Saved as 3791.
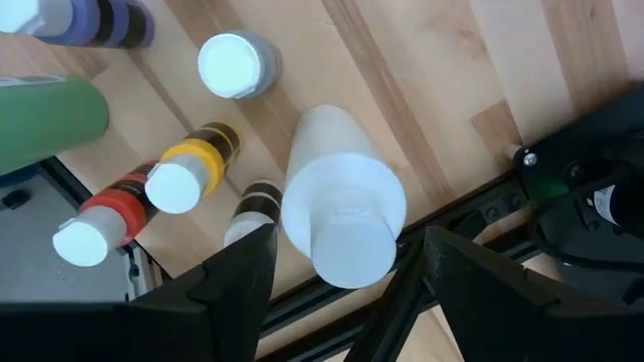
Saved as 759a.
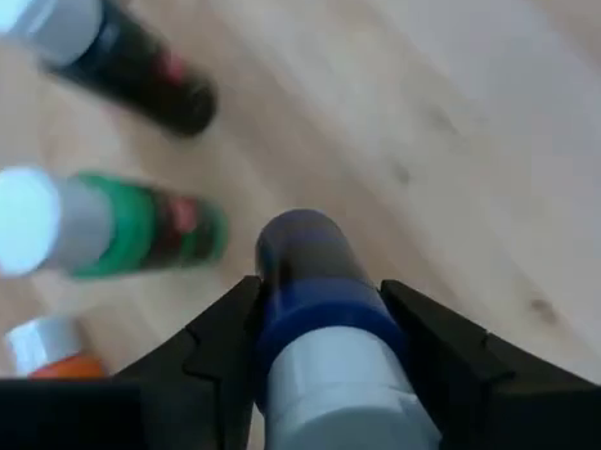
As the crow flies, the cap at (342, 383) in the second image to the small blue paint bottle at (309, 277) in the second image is 3.0 centimetres.
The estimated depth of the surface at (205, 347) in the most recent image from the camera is 6.7 centimetres.
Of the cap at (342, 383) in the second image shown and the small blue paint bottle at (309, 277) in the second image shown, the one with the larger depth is the small blue paint bottle.
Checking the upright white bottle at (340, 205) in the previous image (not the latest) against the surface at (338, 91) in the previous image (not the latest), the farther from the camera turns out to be the surface at (338, 91) in the previous image (not the latest).
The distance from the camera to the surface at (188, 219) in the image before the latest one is 27.5 centimetres.
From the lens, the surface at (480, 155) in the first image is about 26.6 centimetres away.
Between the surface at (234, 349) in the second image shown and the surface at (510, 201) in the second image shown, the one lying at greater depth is the surface at (510, 201) in the second image shown.
